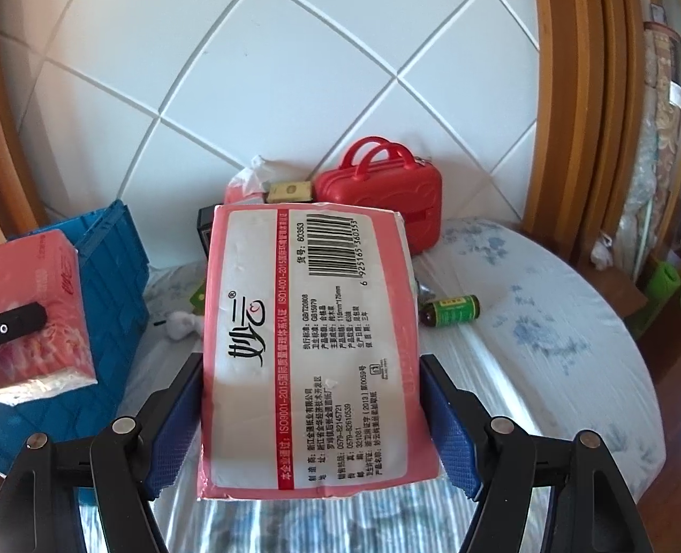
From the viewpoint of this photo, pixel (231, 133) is 28.3 inches away.
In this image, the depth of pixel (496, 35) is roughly 24.3 inches.
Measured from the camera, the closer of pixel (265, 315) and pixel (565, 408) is pixel (265, 315).
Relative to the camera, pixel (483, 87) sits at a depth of 28.4 inches.
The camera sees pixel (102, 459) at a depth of 2.0 inches.
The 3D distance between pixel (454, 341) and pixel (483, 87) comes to 26.0 inches.
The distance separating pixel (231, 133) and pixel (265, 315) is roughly 29.6 inches.
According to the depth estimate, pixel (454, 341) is 24.2 inches from the camera.
